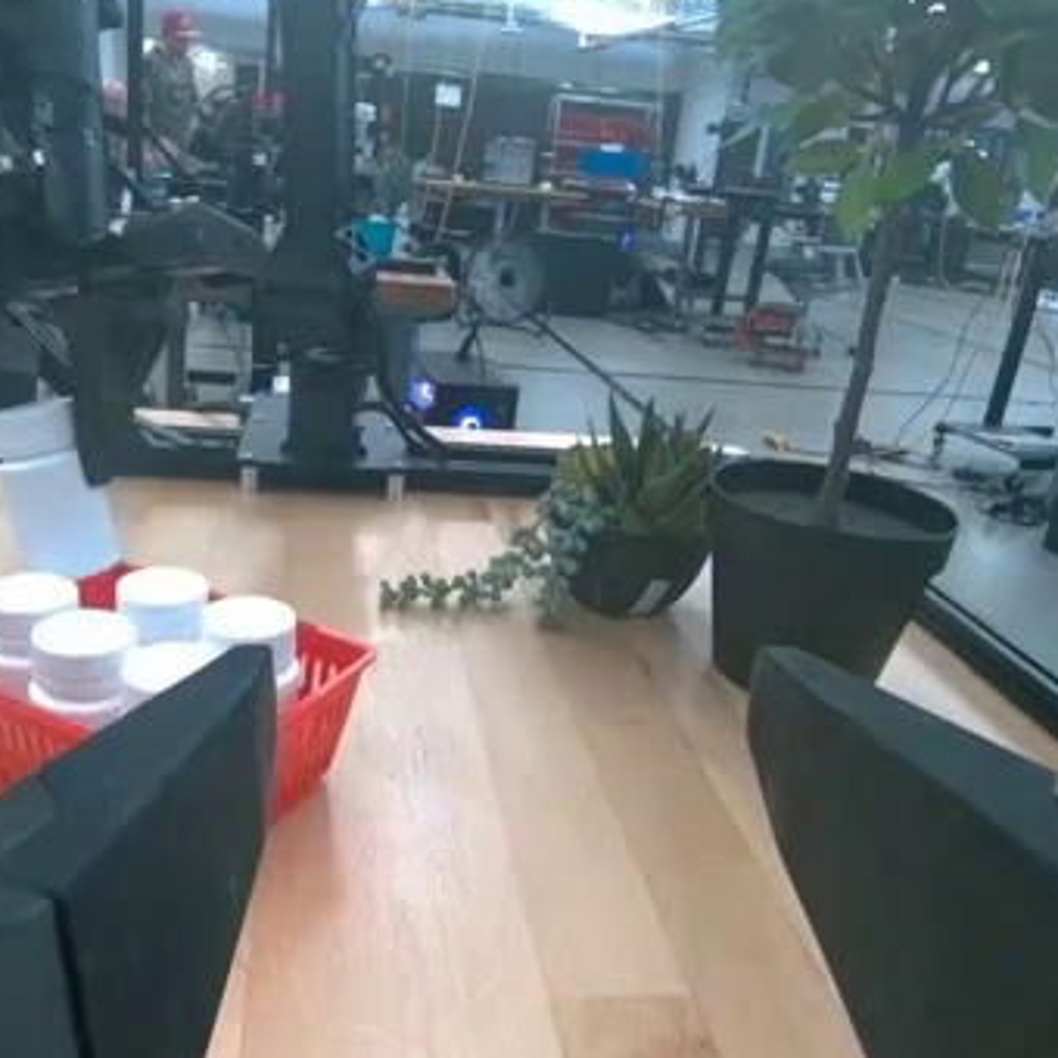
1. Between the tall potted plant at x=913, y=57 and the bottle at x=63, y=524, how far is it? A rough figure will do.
Approx. 38 centimeters
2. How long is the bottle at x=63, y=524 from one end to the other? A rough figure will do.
Approx. 7 centimeters
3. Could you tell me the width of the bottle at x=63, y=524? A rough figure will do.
Approx. 3 centimeters
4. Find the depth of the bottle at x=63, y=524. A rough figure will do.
Approx. 40 centimeters
